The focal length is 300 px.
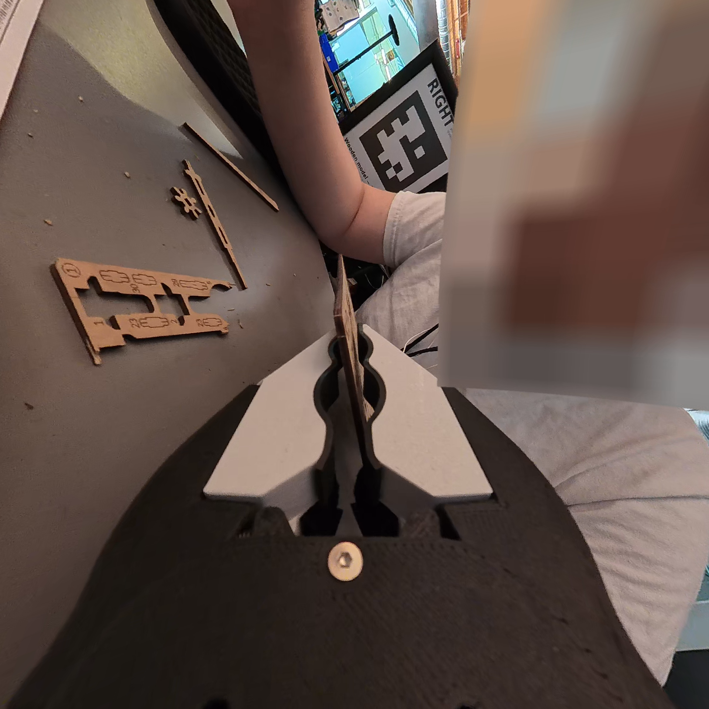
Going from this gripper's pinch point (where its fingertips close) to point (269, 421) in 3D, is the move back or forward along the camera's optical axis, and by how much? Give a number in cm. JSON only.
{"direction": "back", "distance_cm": 7.0}

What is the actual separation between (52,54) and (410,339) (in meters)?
0.348

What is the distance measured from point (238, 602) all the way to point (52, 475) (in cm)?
6.5

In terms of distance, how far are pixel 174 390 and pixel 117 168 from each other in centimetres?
10.2

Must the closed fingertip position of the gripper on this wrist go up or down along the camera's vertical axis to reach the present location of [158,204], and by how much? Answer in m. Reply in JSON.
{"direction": "up", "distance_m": 0.059}

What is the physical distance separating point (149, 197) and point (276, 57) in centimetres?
18.3

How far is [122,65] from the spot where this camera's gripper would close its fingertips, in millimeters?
187

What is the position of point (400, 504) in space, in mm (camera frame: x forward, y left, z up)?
(70, -11, -35)

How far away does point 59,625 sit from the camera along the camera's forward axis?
0.217 feet

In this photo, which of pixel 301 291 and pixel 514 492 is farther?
pixel 301 291

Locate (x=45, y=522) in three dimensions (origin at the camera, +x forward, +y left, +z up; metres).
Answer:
(0.070, 0.073, -0.040)

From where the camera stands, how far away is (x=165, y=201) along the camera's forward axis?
0.493 ft

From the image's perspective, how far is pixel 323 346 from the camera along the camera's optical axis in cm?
11.4

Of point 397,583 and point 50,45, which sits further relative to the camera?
point 50,45

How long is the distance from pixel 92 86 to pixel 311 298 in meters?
0.185

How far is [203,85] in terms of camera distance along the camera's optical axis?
0.806ft

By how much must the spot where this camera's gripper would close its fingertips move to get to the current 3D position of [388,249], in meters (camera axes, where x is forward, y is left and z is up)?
(0.263, -0.048, 0.133)

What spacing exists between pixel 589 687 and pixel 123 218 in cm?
18.1

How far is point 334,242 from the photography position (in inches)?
16.15

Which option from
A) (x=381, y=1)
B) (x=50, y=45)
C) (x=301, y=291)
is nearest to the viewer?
(x=50, y=45)

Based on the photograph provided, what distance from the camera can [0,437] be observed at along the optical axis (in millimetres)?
69

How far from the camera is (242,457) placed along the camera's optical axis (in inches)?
2.85

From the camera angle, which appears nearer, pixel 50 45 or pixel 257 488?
pixel 257 488

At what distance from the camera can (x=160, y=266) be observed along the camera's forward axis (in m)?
0.131

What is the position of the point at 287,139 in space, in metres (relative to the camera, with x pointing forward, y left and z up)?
(0.289, 0.065, 0.209)

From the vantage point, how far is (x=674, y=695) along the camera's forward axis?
1.257 m

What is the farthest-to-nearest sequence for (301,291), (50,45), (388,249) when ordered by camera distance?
1. (388,249)
2. (301,291)
3. (50,45)
